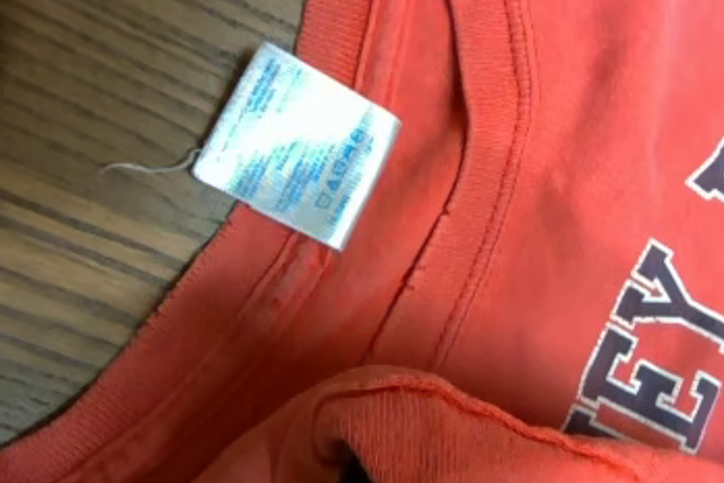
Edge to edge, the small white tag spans 3.5 centimeters.
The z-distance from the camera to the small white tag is 14.7 centimeters.
